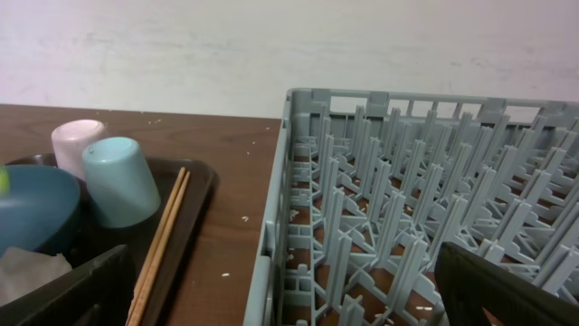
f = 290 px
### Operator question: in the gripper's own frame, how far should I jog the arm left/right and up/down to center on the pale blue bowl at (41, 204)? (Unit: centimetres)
28.6 cm left and 11.3 cm down

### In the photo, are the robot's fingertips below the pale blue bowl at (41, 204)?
yes

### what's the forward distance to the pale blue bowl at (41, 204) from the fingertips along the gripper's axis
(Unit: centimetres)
21.2 cm

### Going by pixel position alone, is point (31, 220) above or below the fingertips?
above

